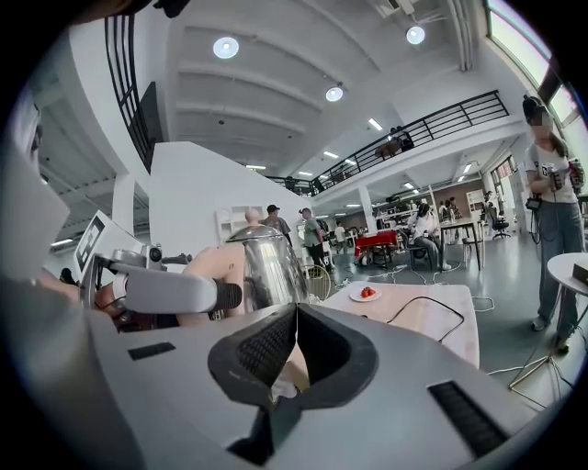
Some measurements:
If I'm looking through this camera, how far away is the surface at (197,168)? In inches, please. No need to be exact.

Around 96in.

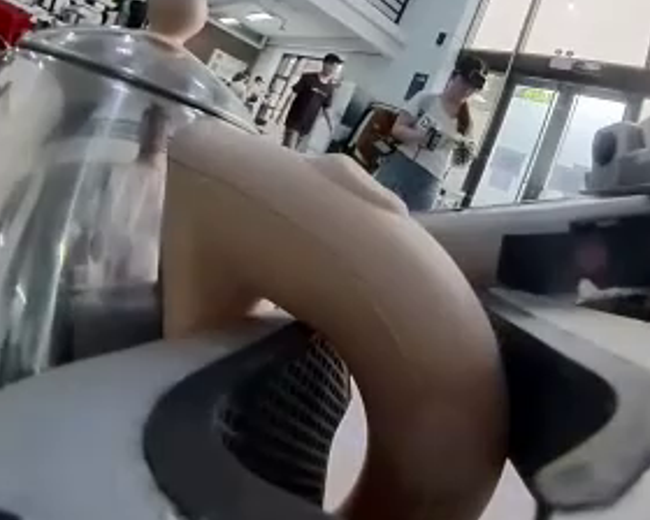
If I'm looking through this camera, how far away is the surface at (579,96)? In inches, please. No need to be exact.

Around 118in.

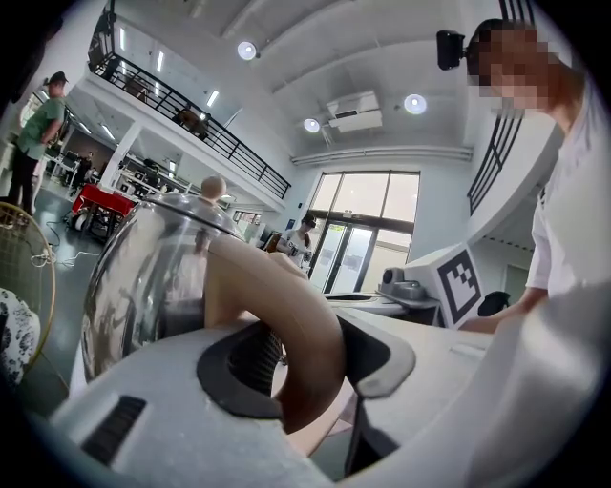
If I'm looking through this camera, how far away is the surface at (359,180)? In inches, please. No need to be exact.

Around 184in.

